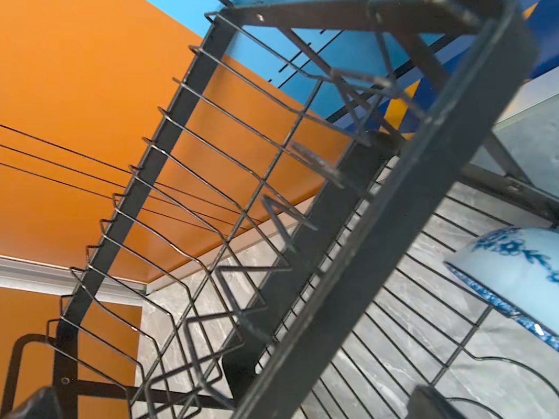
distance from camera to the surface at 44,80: 27.9 cm
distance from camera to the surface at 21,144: 34.5 cm
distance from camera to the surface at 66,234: 53.9 cm
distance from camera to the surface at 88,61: 26.7 cm
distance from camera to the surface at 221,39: 25.0 cm
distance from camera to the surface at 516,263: 19.1 cm
